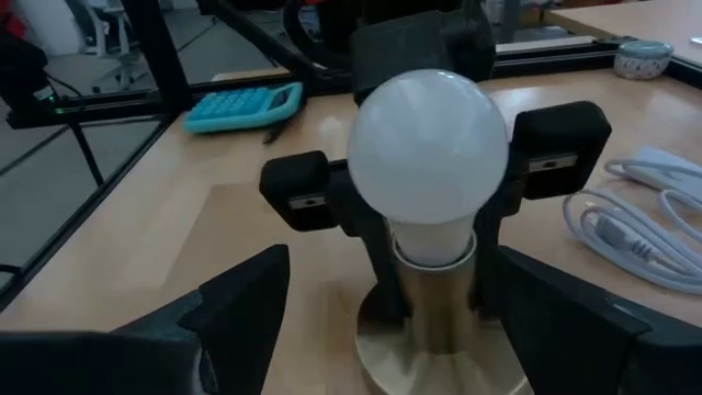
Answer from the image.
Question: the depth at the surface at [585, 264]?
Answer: Approx. 25.0 centimeters.

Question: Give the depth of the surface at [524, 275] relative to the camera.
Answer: Approx. 8.4 centimeters.

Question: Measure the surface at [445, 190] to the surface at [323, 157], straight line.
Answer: Approx. 10.8 centimeters.

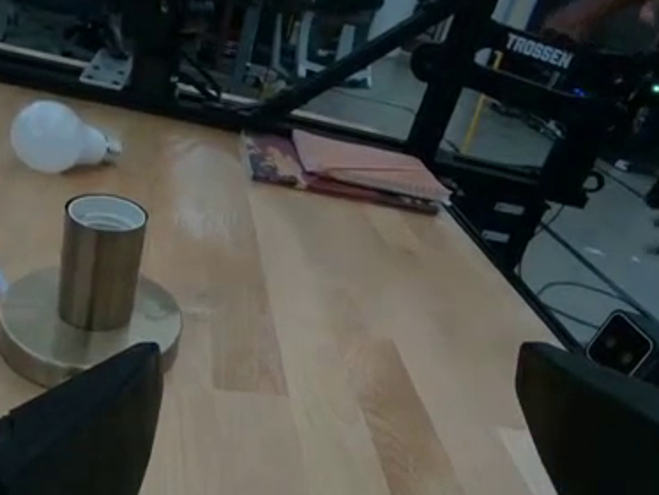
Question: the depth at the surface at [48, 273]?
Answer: Approx. 33.0 centimeters.

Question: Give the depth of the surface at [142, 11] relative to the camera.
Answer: Approx. 60.9 centimeters.

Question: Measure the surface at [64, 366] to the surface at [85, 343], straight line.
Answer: Approx. 2.0 centimeters.

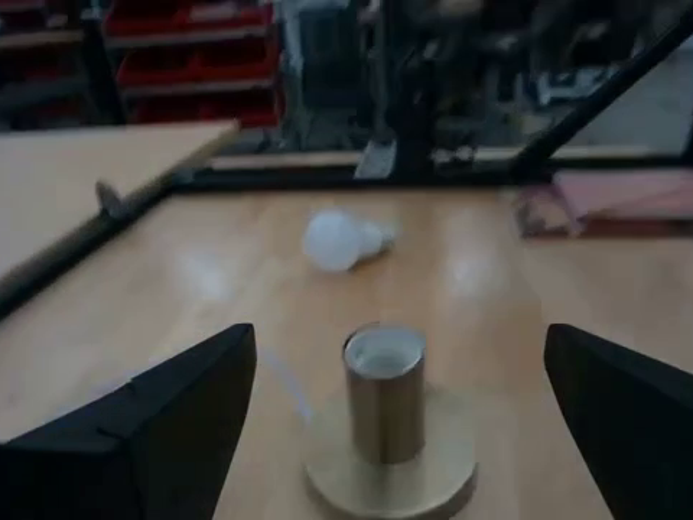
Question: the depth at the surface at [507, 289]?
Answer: Approx. 39.4 centimeters.

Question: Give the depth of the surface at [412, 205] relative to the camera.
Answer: Approx. 56.5 centimeters.

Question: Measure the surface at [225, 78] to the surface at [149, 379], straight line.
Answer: Approx. 279.5 centimeters.

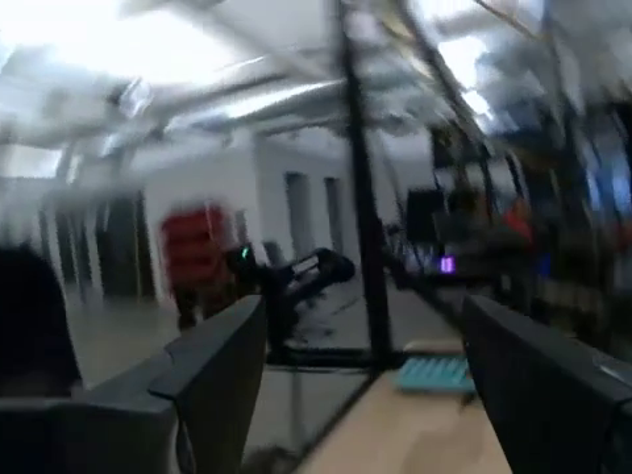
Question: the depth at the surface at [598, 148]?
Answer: Approx. 235.0 centimeters.

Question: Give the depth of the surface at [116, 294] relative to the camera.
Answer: Approx. 361.9 centimeters.

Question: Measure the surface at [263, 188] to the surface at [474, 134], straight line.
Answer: Approx. 180.4 centimeters.

